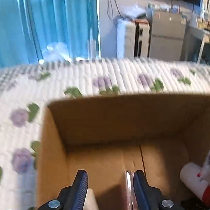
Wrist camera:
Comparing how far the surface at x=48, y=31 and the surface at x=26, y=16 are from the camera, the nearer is the surface at x=26, y=16.
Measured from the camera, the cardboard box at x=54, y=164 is 0.16 m away.
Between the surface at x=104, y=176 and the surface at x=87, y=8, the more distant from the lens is the surface at x=87, y=8.
